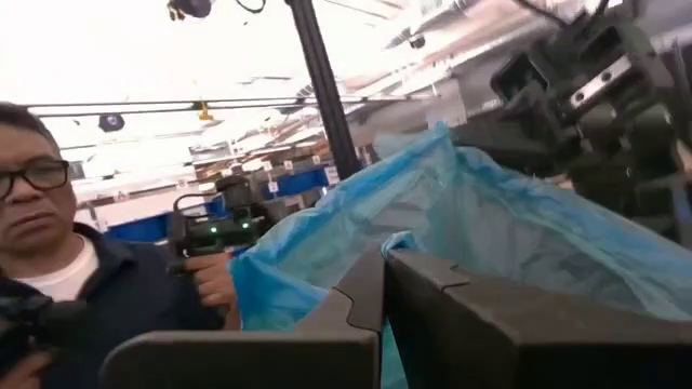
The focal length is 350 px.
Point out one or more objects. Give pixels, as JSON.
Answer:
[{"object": "person", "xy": [65, 270]}]

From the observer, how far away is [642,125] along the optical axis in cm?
21.7

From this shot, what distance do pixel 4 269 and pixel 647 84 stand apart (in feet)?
2.654

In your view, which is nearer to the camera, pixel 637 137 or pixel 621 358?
pixel 621 358

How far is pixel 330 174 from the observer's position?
4418 millimetres

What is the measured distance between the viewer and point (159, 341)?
0.120 feet

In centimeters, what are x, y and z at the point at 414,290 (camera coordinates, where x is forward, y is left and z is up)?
(7.4, -1.4, -2.0)

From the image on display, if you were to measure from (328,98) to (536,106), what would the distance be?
0.429 m

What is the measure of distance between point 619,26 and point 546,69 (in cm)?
6.1

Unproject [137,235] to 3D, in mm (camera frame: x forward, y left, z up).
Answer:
(2675, 1616, -292)

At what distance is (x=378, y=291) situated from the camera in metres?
0.074

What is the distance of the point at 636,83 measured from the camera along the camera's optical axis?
0.684 ft

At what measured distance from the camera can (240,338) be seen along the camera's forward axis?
37 mm

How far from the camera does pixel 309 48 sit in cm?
62.4

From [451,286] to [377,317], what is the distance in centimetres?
1.4

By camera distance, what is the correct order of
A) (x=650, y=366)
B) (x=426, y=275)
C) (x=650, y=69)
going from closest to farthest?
(x=650, y=366) < (x=426, y=275) < (x=650, y=69)

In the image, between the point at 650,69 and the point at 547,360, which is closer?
the point at 547,360

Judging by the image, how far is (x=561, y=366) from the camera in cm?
3.4
